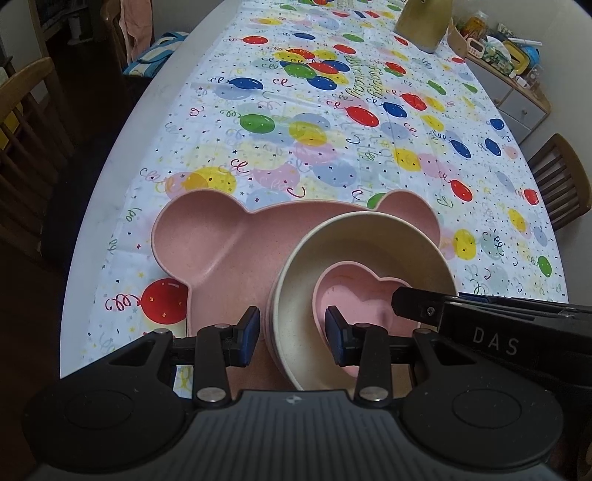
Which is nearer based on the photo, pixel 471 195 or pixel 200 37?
pixel 471 195

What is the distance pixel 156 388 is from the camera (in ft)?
0.186

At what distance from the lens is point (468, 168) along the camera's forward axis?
1.228 feet

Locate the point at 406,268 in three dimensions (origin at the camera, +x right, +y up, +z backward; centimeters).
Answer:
(7.1, -1.4, -16.3)

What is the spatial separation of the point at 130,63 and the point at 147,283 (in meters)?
0.988

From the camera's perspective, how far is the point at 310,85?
1.237 feet

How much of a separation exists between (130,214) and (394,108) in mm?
412

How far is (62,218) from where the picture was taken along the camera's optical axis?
1.737ft

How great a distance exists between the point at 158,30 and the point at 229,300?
1289 mm

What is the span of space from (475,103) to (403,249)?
62.0 centimetres

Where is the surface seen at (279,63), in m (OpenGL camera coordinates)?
(-0.023, 0.306, -0.390)

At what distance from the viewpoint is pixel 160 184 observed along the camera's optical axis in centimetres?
26.4

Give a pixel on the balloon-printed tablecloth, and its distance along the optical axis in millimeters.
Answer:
(370, 140), 346 millimeters

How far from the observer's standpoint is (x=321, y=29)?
0.488 meters

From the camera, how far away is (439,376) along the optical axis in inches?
2.40

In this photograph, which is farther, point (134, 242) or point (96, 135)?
point (96, 135)

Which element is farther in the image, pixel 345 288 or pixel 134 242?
pixel 134 242

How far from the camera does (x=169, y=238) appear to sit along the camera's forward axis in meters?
0.186
